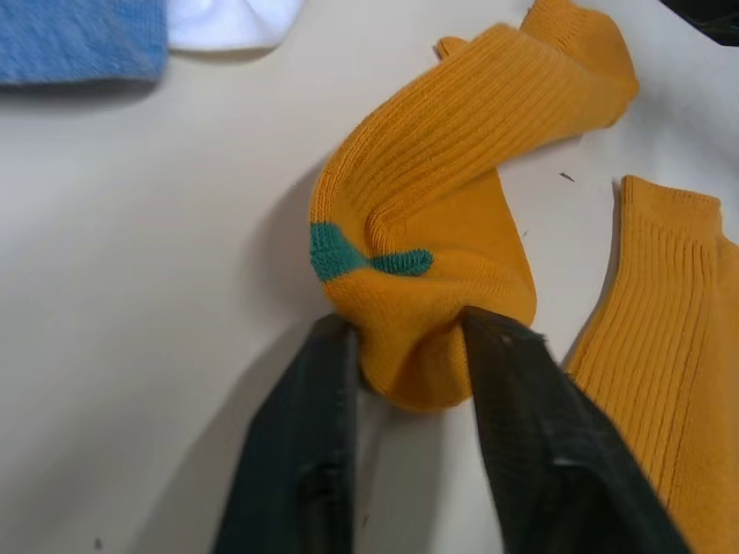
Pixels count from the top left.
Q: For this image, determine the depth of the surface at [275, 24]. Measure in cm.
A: ~14.1 cm
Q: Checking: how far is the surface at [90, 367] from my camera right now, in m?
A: ~0.081 m
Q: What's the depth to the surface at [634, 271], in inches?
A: ~6.2 in
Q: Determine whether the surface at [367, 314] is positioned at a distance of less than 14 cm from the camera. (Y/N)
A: Y
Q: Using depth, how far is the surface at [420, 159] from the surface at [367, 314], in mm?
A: ~49 mm
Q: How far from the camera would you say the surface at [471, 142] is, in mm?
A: ~123 mm
